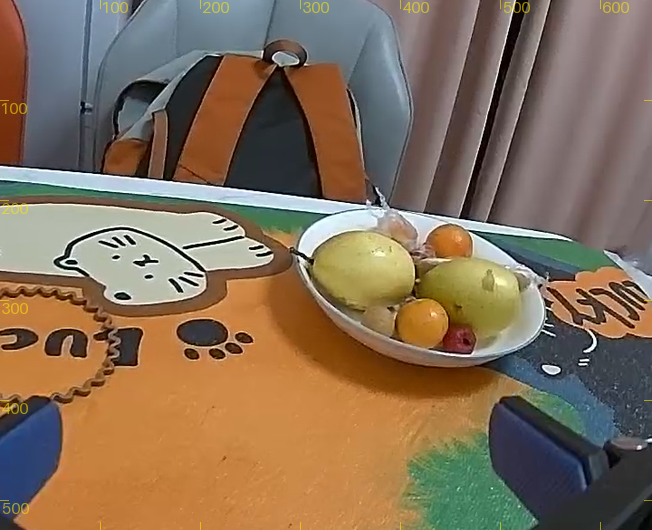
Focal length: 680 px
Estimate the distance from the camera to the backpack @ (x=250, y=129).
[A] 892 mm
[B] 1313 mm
[A]
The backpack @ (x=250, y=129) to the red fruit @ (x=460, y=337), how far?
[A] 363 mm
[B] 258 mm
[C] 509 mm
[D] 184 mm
[C]
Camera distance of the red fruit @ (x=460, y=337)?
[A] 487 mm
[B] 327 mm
[A]
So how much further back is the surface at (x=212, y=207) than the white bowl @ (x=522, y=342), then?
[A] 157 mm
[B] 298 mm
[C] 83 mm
[A]
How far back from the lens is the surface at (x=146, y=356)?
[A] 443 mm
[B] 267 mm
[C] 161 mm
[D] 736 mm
[A]
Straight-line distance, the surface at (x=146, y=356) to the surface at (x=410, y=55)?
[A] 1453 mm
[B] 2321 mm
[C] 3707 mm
[A]
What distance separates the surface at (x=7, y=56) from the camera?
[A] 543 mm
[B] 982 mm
[B]
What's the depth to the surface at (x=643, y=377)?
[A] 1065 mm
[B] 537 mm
[B]
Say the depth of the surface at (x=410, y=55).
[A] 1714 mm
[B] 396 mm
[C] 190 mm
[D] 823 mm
[A]
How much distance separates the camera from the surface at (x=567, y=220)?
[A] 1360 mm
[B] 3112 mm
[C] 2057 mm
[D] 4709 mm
[C]
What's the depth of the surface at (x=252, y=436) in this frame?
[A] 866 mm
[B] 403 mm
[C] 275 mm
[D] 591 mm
[B]
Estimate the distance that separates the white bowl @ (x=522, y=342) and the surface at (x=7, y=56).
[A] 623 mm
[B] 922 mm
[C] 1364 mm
[B]
